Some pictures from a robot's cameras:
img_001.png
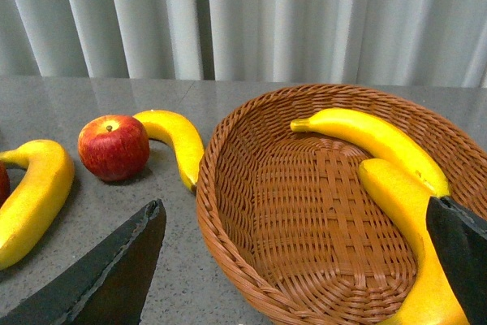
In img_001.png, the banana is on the right.
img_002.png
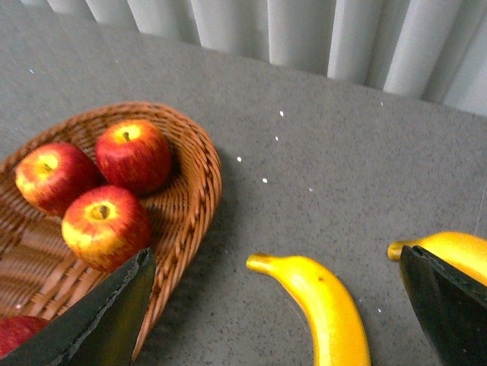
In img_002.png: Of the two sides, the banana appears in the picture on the right.
